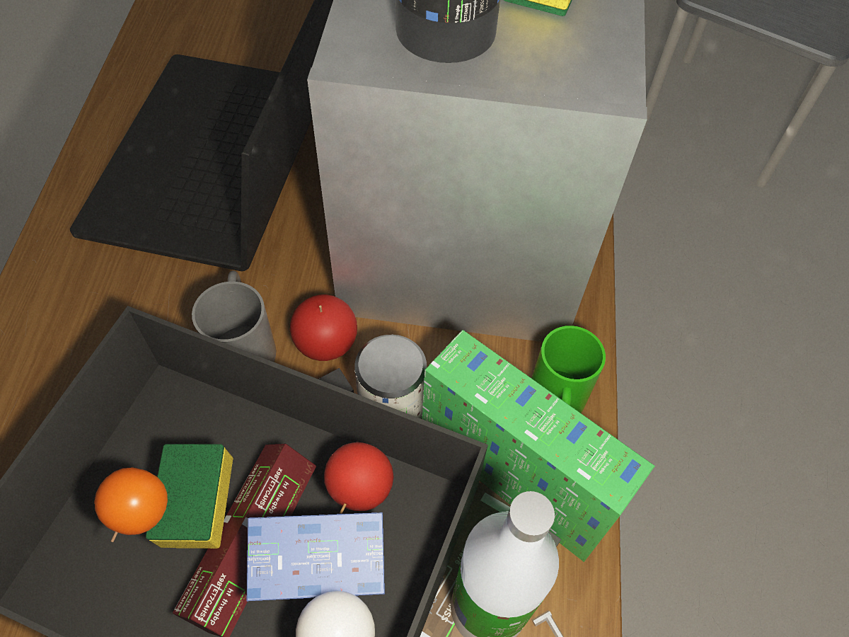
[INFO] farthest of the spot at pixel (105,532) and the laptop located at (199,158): The laptop located at (199,158)
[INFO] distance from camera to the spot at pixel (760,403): 186.7 centimeters
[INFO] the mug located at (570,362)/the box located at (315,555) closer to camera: The box
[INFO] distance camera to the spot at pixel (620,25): 68.9 centimeters
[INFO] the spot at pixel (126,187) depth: 103.4 centimeters
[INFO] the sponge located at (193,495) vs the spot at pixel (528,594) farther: The sponge located at (193,495)
